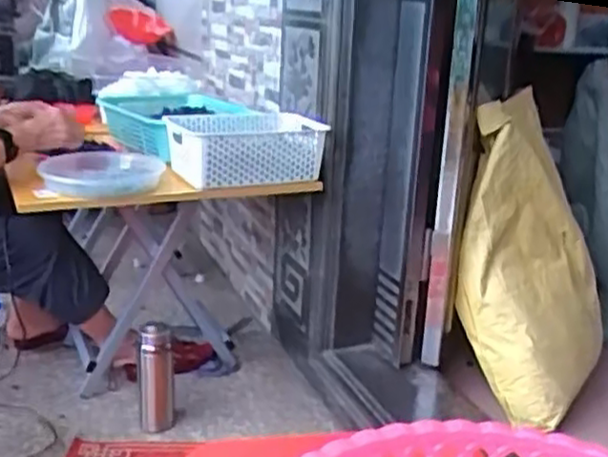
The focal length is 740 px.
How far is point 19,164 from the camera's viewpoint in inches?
51.97

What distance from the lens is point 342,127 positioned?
1.624m

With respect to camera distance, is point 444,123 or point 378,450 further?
point 444,123

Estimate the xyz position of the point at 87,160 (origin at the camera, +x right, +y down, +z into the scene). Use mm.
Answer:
(-428, -135, 1471)

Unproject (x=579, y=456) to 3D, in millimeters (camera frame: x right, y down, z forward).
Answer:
(179, 148, 480)

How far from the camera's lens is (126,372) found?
168.6 cm

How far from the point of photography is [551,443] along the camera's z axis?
48.7cm

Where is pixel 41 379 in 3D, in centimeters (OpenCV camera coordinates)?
(-58.5, 33.5, 166.0)

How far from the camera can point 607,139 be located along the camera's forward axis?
6.694 feet

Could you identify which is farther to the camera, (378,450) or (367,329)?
(367,329)

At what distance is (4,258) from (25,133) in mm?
236

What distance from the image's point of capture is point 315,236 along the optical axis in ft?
5.785

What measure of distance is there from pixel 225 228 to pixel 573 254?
3.543 ft

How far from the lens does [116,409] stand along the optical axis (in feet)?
5.188

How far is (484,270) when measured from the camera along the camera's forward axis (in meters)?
1.631

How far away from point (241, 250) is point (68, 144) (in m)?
0.954

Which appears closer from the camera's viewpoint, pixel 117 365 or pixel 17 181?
pixel 17 181

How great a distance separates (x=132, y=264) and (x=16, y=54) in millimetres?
821

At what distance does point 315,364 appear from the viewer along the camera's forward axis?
1735 mm

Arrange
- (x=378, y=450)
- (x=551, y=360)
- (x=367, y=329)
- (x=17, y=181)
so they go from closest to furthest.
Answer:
(x=378, y=450)
(x=17, y=181)
(x=551, y=360)
(x=367, y=329)

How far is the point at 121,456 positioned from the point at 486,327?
0.790 metres

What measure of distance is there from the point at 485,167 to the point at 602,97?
2.001 feet

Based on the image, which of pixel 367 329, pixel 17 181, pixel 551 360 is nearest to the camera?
pixel 17 181
